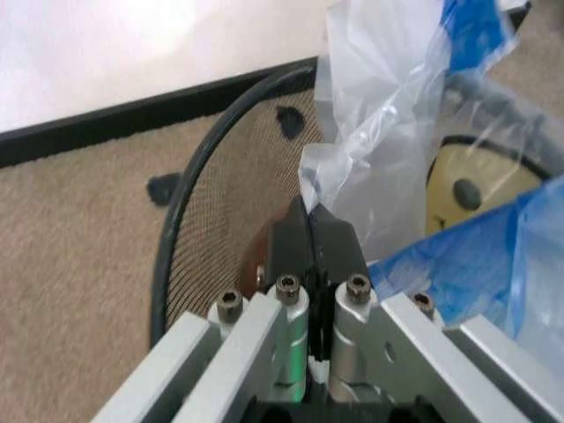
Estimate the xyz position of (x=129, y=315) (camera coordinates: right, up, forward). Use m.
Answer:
(-0.203, -0.103, 0.382)

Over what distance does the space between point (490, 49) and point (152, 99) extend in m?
0.454

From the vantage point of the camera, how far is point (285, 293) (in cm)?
8.8

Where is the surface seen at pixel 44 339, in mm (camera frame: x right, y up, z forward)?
(-305, -123, 367)

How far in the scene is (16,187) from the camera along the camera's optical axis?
0.452 m

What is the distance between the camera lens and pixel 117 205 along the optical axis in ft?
1.462

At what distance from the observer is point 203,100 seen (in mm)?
495

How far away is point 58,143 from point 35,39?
0.138 metres

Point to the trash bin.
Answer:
(189,239)

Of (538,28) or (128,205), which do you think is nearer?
(128,205)

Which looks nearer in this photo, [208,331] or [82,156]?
[208,331]

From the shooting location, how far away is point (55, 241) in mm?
419

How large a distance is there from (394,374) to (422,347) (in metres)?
0.014

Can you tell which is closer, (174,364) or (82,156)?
(174,364)

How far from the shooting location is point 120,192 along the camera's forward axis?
1.493 ft

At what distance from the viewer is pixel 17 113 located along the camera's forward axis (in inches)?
16.57

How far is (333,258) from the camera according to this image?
0.102 metres

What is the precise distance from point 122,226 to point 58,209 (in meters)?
0.107
